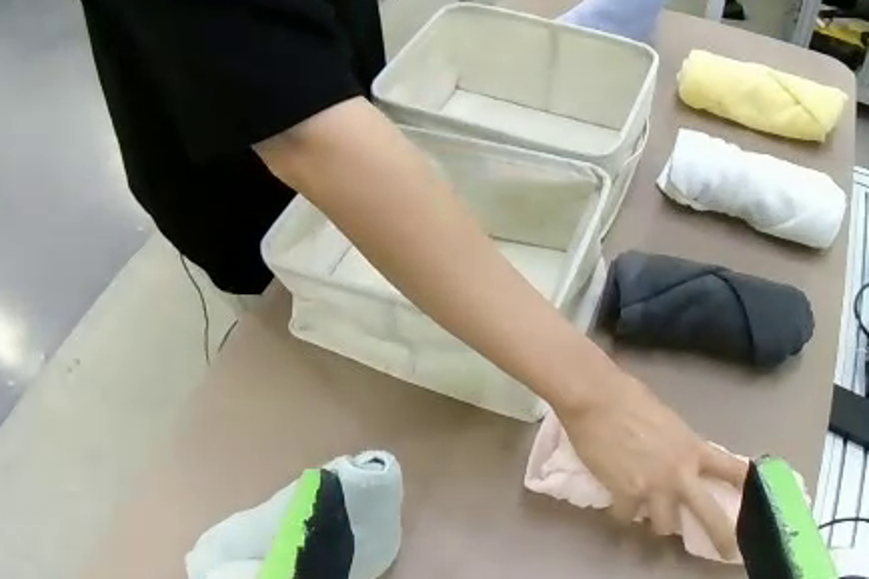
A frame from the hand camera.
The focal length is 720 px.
the towel at (793,203) span across: 8.0 cm.
the towel at (793,203) / the forearm at (349,159) distance: 51.8 cm.
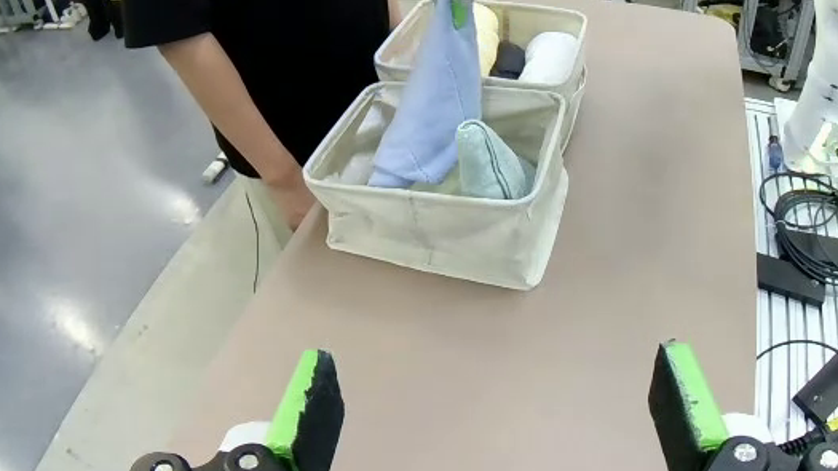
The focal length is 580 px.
the blue towel at (417,150) span across: 9.0 cm.
